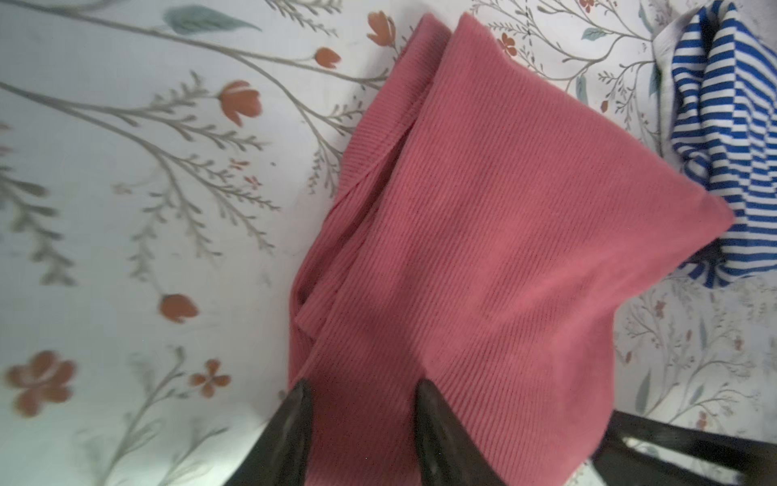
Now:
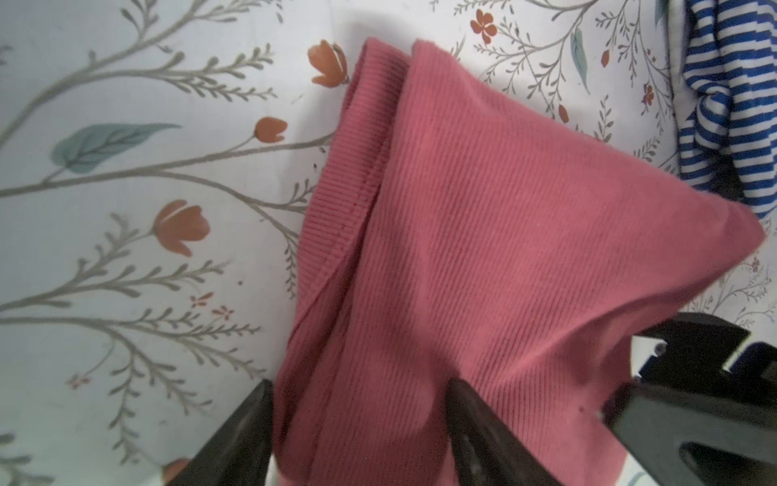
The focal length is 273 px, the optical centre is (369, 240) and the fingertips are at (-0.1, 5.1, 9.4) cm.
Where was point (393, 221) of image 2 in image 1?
[429, 142]
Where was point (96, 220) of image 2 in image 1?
[179, 71]
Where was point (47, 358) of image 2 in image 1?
[106, 160]
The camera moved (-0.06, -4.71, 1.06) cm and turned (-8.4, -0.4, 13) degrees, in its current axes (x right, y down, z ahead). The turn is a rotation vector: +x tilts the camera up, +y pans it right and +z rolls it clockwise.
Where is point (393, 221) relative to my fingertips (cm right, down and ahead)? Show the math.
Same point in image 1: (429, 142)
Lens distortion: small
Without the rotation = (429, 142) rotated by (8.4, 0.4, -13) degrees = (405, 82)
Disparity in y = 82 - 221 = -139 px
Pixels from centre = 82 - 240 = -158 px
Depth = (focal length * move down - pixels from centre * move ahead) / disparity = (273 * (-4.71) - (-158) * 1.06) / (-139) = (-1285.83 - (-167.48)) / (-139) = -1118.35 / (-139) = 8.0 cm
Right of the camera = (x - centre x) * depth / focal length = (393 - 369) * 8.0 / 273 = 0.7 cm
Down from the camera = (y - centre y) * depth / focal length = (221 - 240) * 8.0 / 273 = -0.6 cm
Offset = (right, down, depth) - fingertips = (0.7, -0.6, 8.0) - (-0.1, 5.1, 9.4) = (0.8, -5.7, -1.4) cm
Is that point where the fingertips would close? no
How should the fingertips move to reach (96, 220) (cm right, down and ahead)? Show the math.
Same point in image 1: (179, 71)
Lens distortion: small
Without the rotation = (179, 71) rotated by (8.4, 0.4, -13) degrees = (123, 65)
Disparity in y = 65 - 220 = -155 px
Pixels from centre = 65 - 240 = -175 px
Depth = (focal length * move down - pixels from centre * move ahead) / disparity = (273 * (-4.71) - (-175) * 1.06) / (-155) = (-1285.83 - (-185.5)) / (-155) = -1100.33 / (-155) = 7.1 cm
Right of the camera = (x - centre x) * depth / focal length = (96 - 369) * 7.1 / 273 = -7.1 cm
Down from the camera = (y - centre y) * depth / focal length = (220 - 240) * 7.1 / 273 = -0.5 cm
Offset = (right, down, depth) - fingertips = (-7.1, -0.5, 7.1) - (-0.1, 5.1, 9.4) = (-7.0, -5.6, -2.3) cm
Is that point where the fingertips would close? no
